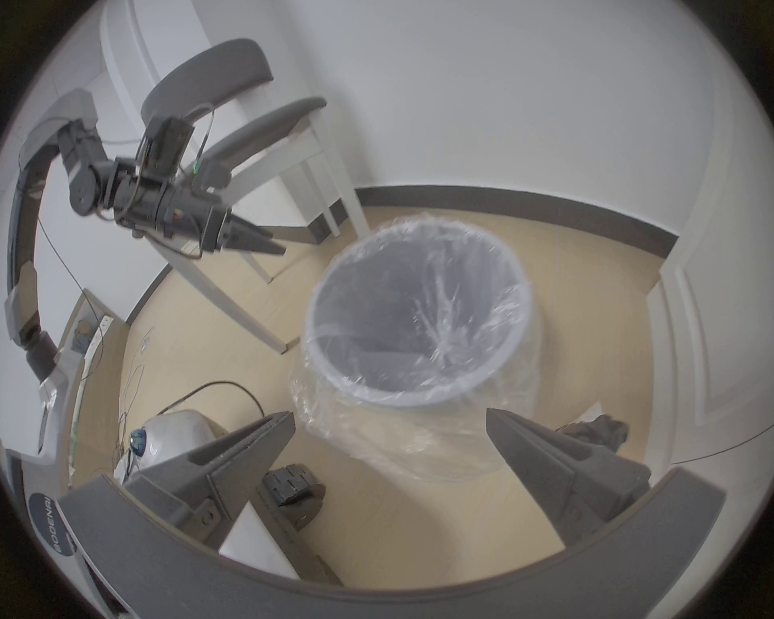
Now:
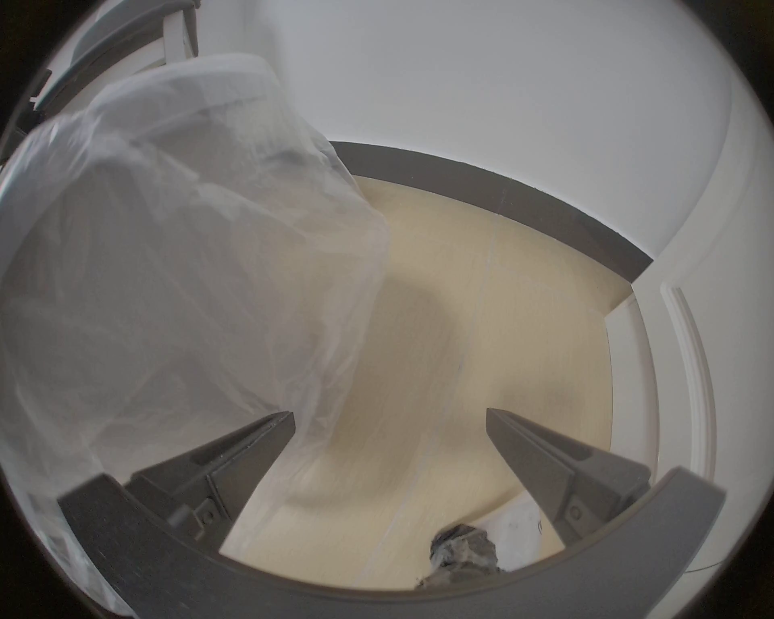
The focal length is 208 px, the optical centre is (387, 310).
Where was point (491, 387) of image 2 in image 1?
[567, 349]
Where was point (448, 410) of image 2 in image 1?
[544, 363]
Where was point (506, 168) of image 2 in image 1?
[559, 190]
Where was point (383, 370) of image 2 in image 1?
hidden
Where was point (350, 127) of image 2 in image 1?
[432, 173]
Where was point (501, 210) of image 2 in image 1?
[560, 222]
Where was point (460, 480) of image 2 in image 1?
[556, 402]
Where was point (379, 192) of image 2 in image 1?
[466, 222]
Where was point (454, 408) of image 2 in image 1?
[547, 361]
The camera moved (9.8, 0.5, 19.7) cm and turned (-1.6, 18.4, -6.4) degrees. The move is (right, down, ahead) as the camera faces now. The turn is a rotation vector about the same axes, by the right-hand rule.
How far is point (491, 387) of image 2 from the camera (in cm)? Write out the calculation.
In image 1: (567, 349)
Lens distortion: too large to triangulate
Depth ≈ 22.2 cm
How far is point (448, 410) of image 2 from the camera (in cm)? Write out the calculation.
In image 1: (544, 363)
Lens distortion: too large to triangulate
Depth ≈ 20.9 cm
